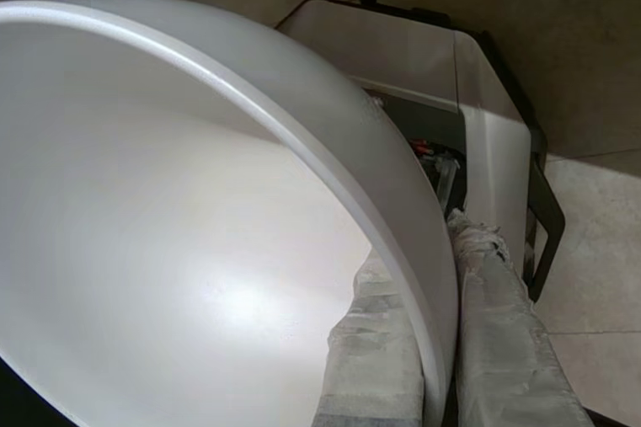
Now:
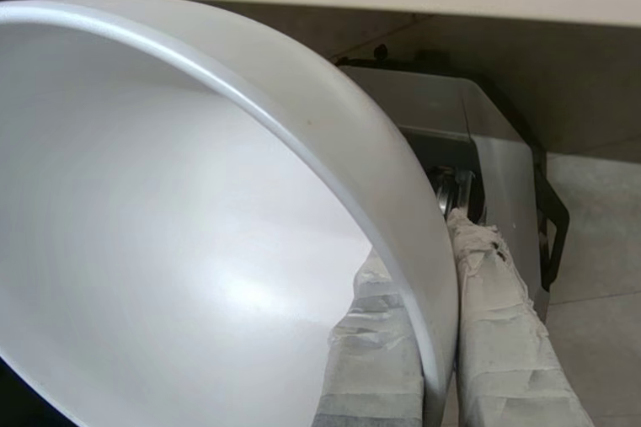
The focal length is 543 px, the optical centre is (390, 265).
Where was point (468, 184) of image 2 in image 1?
[452, 172]
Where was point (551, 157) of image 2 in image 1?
[550, 159]
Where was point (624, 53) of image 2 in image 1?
out of view
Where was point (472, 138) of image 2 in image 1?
[460, 108]
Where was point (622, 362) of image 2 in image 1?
[599, 412]
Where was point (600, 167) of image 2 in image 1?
[605, 178]
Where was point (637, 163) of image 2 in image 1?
out of view
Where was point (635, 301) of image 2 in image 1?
[624, 343]
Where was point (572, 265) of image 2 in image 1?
[558, 291]
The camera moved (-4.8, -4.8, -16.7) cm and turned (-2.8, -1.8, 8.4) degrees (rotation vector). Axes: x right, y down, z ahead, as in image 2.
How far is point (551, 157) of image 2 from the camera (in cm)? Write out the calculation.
In image 1: (550, 159)
Lens distortion: small
Corrected for the turn = (550, 159) rotated by (2.8, 1.8, -8.4) degrees = (551, 106)
Shift in y = 106 − 157 = -51 px
Pixels from centre = 106 − 265 = -159 px
Depth = (focal length × move down − pixels from centre × move ahead) ÷ shift = (543 × (-4.8) − (-159) × (-16.7)) ÷ (-51) = (-2606.4 − 2655.3) ÷ (-51) = -5261.7 ÷ (-51) = 103.2 cm
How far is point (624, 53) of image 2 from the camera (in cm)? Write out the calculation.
In image 1: out of view, so can't triangulate
Estimated depth ≈ 92.1 cm
